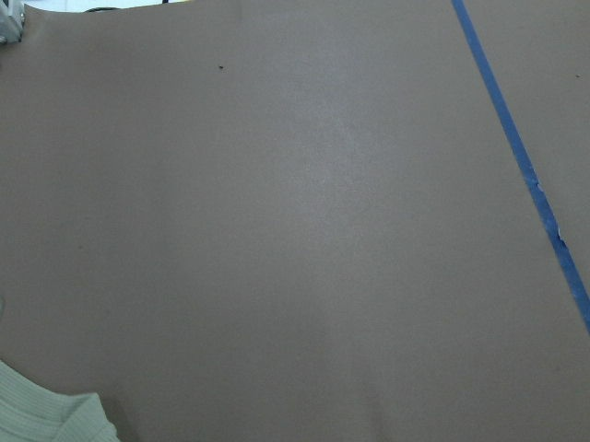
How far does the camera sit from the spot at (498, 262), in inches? 12 in, roughly.
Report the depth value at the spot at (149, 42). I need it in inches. Estimated at 14 in.
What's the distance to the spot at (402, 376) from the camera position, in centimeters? The camera is 26 cm from the spot at (402, 376).
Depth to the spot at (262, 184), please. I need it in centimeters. The depth is 31 cm.
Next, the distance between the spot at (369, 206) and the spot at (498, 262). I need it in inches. 4 in
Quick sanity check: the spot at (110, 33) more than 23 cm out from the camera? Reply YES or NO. YES
